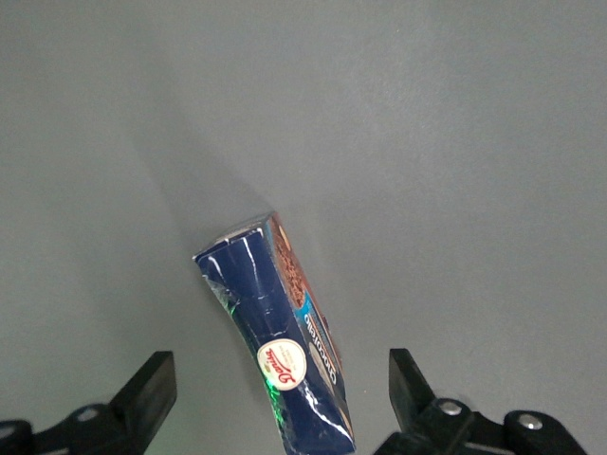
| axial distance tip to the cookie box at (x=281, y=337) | 3.8 cm |
